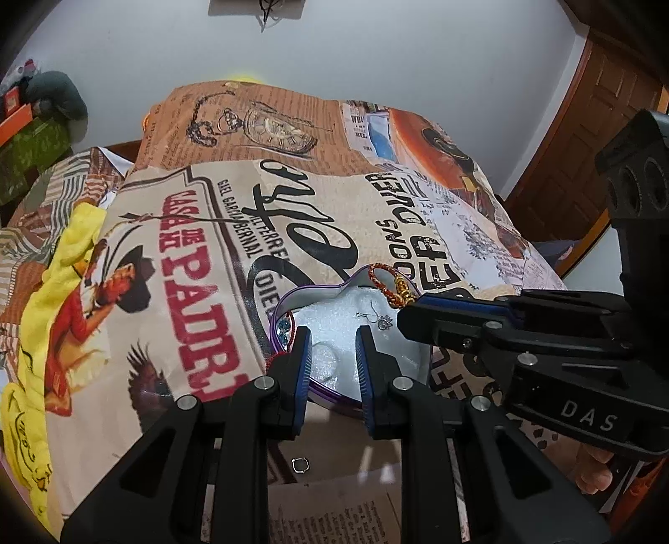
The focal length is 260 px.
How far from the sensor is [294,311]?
0.15 meters

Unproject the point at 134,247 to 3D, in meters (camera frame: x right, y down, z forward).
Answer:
(-0.158, -0.018, 0.156)

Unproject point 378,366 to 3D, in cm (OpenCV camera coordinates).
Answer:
(1.6, 3.6, 8.9)

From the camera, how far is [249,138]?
0.35m

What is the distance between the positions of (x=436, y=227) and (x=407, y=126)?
42.4 centimetres

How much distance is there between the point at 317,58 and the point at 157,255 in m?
1.21

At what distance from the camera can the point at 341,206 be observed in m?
0.27

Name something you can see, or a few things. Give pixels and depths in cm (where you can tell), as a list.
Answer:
- wooden door [586,138]
- small silver pendant [383,321]: 16.2 cm
- small silver ring [300,465]
- purple heart-shaped tin [277,331]: 14.0 cm
- yellow cloth [63,268]

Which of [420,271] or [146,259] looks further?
[420,271]

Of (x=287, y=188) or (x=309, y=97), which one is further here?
(x=309, y=97)

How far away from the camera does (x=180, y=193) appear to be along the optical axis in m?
0.24

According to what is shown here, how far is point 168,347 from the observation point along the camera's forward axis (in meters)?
0.13

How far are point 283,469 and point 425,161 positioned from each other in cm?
59.6

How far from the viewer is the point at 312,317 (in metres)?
0.16

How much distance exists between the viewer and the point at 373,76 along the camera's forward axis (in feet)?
3.32

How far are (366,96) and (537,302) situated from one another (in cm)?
134.8

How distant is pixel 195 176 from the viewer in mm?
266

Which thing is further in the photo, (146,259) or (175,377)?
(146,259)
